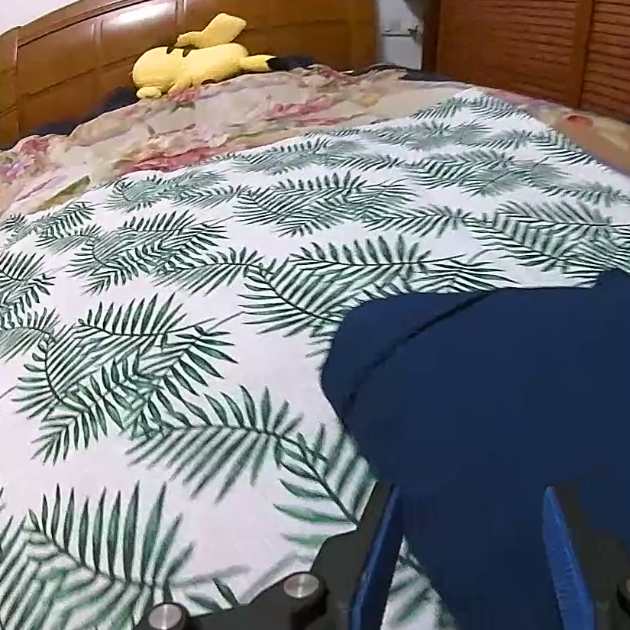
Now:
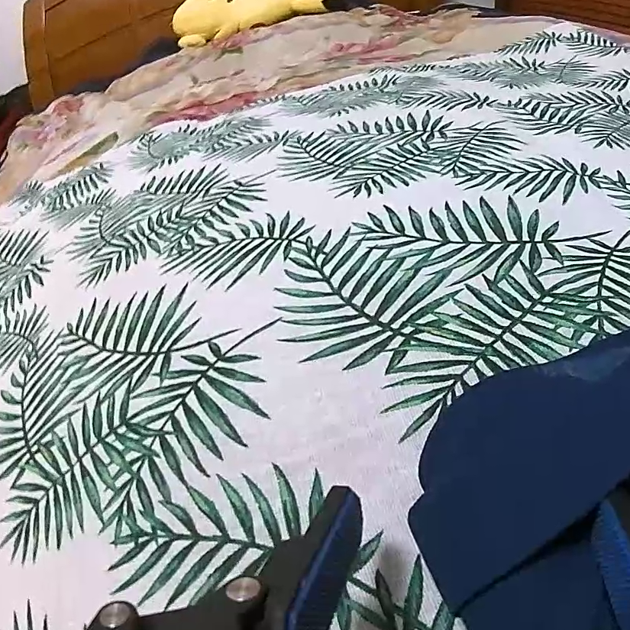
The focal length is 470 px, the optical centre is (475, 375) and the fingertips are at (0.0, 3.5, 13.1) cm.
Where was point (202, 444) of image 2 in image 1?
[194, 380]
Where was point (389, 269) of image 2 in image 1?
[314, 281]
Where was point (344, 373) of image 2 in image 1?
[284, 338]
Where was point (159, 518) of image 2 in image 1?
[165, 421]
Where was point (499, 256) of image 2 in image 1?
[386, 272]
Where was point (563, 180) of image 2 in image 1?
[441, 222]
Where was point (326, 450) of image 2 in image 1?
[274, 377]
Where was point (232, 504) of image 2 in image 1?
[214, 408]
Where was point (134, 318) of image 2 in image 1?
[136, 314]
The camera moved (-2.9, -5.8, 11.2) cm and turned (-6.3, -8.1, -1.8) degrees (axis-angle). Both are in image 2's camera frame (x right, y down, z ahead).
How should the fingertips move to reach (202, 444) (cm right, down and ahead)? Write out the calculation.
Match in image 1: (194, 380)
Lens distortion: too large to triangulate
Depth by eye ≈ 16.0 cm
Right of the camera ≈ -10.7 cm
Down from the camera ≈ 2.7 cm
Offset = (right, down, depth) - fingertips = (-10.7, 2.7, 16.0) - (0.0, 3.5, 13.1) = (-10.7, -0.8, 2.9) cm
Would the fingertips close on that exact spot? no
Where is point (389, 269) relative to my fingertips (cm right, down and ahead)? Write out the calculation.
Match in image 1: (314, 281)
Lens distortion: too large to triangulate
Depth by eye ≈ 23.1 cm
Right of the camera ≈ -4.4 cm
Down from the camera ≈ -5.4 cm
Offset = (right, down, depth) - fingertips = (-4.4, -5.4, 23.1) - (0.0, 3.5, 13.1) = (-4.4, -8.9, 10.0) cm
Would the fingertips close on that exact spot? no
